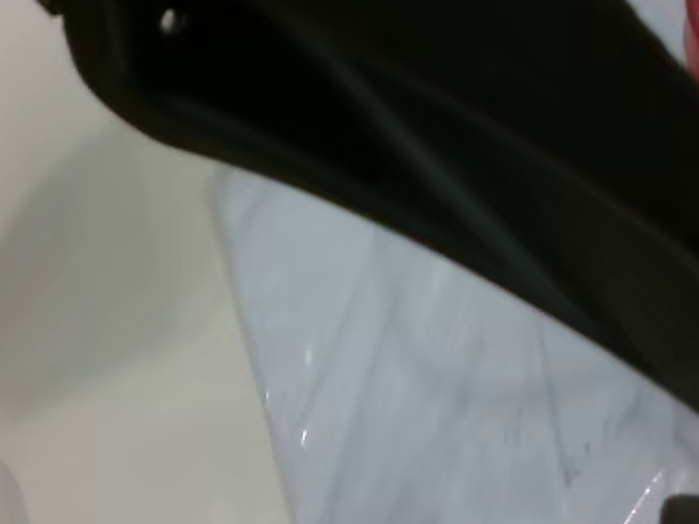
* **camera-to-spot at x=115, y=150 distance (inches):** 17.9
* **distance camera to the bag seen at x=438, y=462 (inches):** 11.9
* **distance camera to the spot at x=17, y=351 (inches):** 18.0
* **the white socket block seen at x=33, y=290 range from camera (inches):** not found
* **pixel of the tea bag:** no tea bag visible
